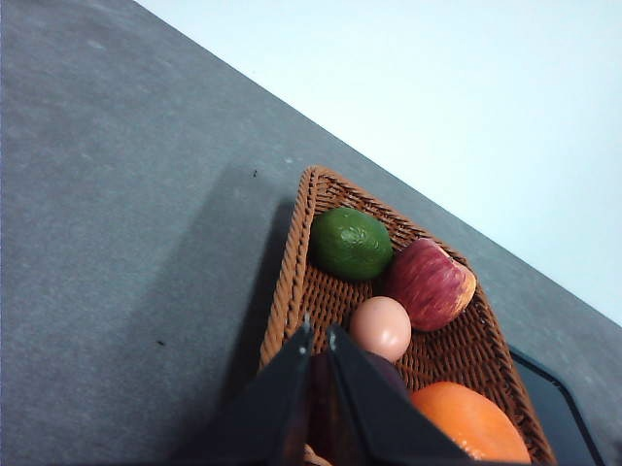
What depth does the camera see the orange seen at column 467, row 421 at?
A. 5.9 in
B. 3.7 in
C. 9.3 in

C

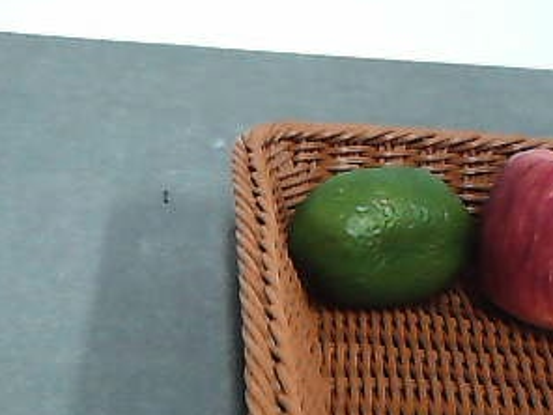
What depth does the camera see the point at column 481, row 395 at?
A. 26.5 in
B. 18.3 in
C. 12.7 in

C

